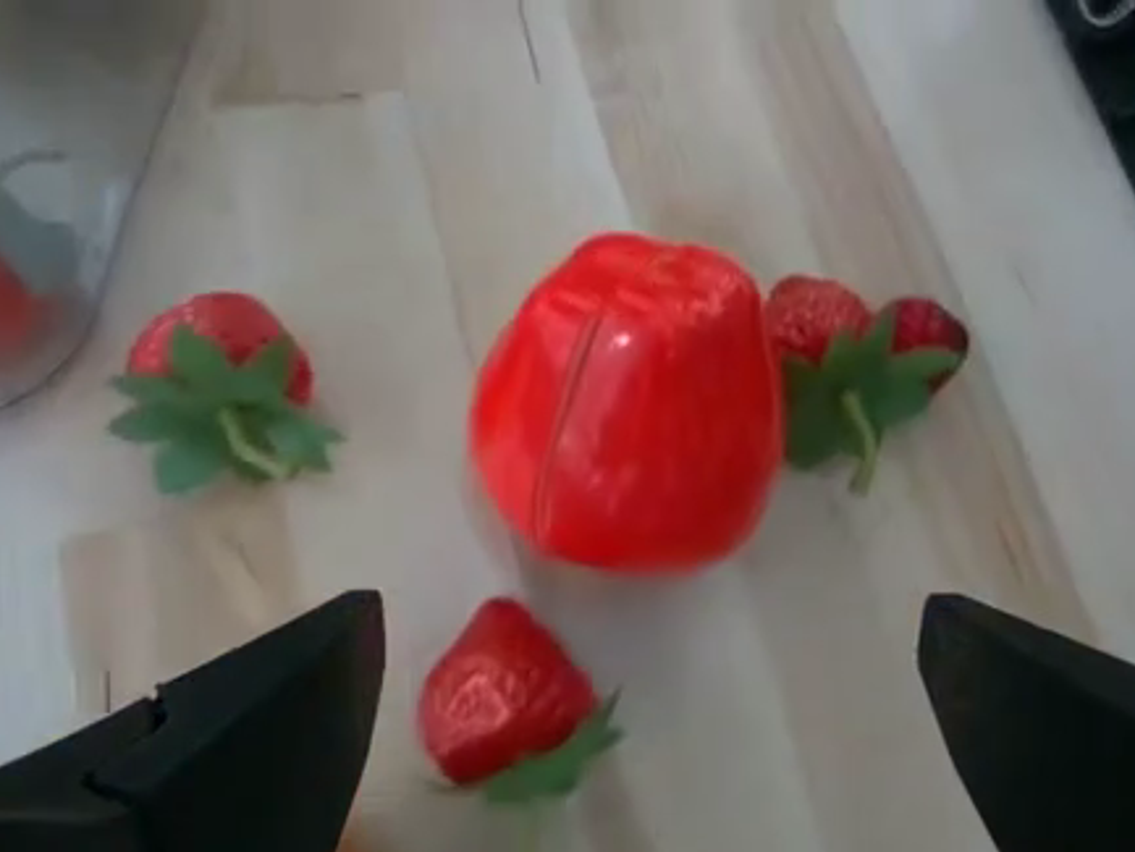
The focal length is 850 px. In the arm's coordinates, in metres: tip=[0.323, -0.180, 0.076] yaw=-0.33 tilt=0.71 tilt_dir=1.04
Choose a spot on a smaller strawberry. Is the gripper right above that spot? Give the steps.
Smaller strawberry: at (509, 696)
Going straight down, the gripper lands at: (589, 673)
Error right in the image ~ -0.014 m
Error up in the image ~ -0.005 m
Image right, in the arm's axes = (cos(yaw), sin(yaw)) = (cos(-0.33), sin(-0.33)) = (0.946, -0.324)
Image up, in the arm's axes = (-sin(yaw), cos(yaw)) = (0.324, 0.946)
Move = error right * image right + error up * image up = -0.014 * (0.946, -0.324) + (-0.005) * (0.324, 0.946) = (-0.015, 0.000) m
New position = tip + move = (0.323, -0.180) + (-0.015, 0.000) = (0.308, -0.180) m
Distance to move = sqrt((-0.015)**2 + 0.000**2) = 0.015 m
Lined up (within 0.02 m)? 0.015 < 0.02, so yes
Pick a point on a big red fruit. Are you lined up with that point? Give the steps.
Big red fruit: at (625, 397)
Going straight down, the gripper lands at: (589, 673)
Error right in the image ~ 0.000 m
Error up in the image ~ 0.040 m
Image right, in the arm's axes = (cos(yaw), sin(yaw)) = (cos(-0.33), sin(-0.33)) = (0.946, -0.324)
Image up, in the arm's axes = (-sin(yaw), cos(yaw)) = (0.324, 0.946)
Move = error right * image right + error up * image up = 0.000 * (0.946, -0.324) + 0.040 * (0.324, 0.946) = (0.013, 0.038) m
New position = tip + move = (0.323, -0.180) + (0.013, 0.038) = (0.336, -0.142) m
Distance to move = sqrt(0.013**2 + 0.038**2) = 0.040 m
Lined up (within 0.02 m)? 0.040 >= 0.02, so no
